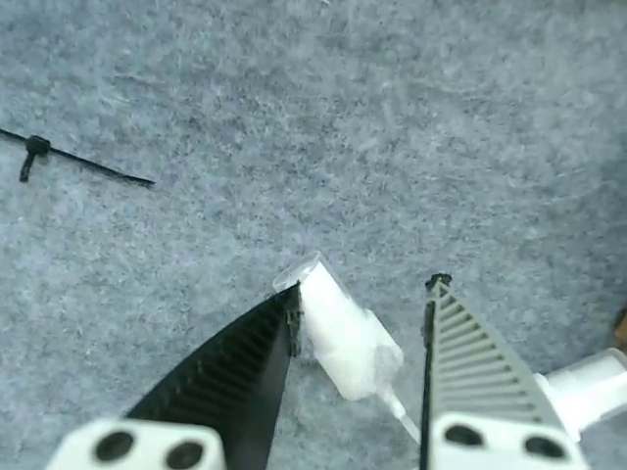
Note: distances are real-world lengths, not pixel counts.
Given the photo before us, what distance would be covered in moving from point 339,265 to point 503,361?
0.056 m

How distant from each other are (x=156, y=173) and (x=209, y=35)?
42mm

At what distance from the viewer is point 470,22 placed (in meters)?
0.120

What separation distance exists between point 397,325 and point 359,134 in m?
0.062

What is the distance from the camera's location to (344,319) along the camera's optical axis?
12.2 centimetres

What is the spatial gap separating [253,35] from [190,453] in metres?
0.103

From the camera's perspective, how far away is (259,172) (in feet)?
0.429

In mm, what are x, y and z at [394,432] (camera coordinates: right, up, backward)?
(28, -68, -153)

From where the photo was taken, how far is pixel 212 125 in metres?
0.128

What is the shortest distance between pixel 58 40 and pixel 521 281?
153 mm

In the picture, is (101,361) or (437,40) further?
(101,361)

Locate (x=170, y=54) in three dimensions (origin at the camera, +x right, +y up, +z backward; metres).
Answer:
(-0.040, 0.050, -0.123)

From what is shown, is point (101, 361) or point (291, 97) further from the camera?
point (101, 361)

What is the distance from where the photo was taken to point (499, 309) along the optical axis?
0.463 feet

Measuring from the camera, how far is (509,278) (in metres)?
0.138

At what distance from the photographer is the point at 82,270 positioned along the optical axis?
0.458 feet

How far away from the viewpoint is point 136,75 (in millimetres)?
125

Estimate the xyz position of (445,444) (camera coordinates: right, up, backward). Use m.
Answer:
(0.022, -0.035, -0.074)

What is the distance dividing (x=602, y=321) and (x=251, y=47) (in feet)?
0.447

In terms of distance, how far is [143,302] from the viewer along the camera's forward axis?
0.464 feet
